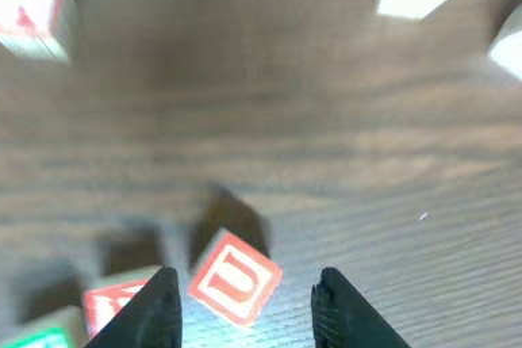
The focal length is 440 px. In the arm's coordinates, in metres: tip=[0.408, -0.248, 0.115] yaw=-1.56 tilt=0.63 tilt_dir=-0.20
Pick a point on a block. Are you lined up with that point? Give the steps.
Block: at (238, 278)
Going straight down, the gripper lands at: (207, 252)
Gap right in the image ~ 0.014 m
Gap up in the image ~ -0.011 m
Image right, in the arm's axes = (cos(yaw), sin(yaw)) = (cos(-1.56), sin(-1.56)) = (0.011, -1.000)
Image up, in the arm's axes = (-sin(yaw), cos(yaw)) = (1.000, 0.011)
Move = gap right * image right + gap up * image up = 0.014 * (0.011, -1.000) + (-0.011) * (1.000, 0.011) = (-0.011, -0.014) m
Target = tip + move = (0.408, -0.248) + (-0.011, -0.014) = (0.397, -0.262) m
Distance to move = sqrt((-0.011)**2 + (-0.014)**2) = 0.018 m
Lined up (within 0.02 m)? 0.018 < 0.02, so yes
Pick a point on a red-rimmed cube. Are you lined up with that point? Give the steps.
Red-rimmed cube: at (26, 4)
Going straight down, the gripper lands at: (207, 252)
Gap right in the image ~ -0.080 m
Gap up in the image ~ 0.103 m
Image right, in the arm's axes = (cos(yaw), sin(yaw)) = (cos(-1.56), sin(-1.56)) = (0.011, -1.000)
Image up, in the arm's axes = (-sin(yaw), cos(yaw)) = (1.000, 0.011)
Move = gap right * image right + gap up * image up = -0.080 * (0.011, -1.000) + 0.103 * (1.000, 0.011) = (0.102, 0.081) m
Target = tip + move = (0.408, -0.248) + (0.102, 0.081) = (0.510, -0.167) m
Distance to move = sqrt(0.102**2 + 0.081**2) = 0.130 m
Lined up (within 0.02 m)? 0.130 >= 0.02, so no
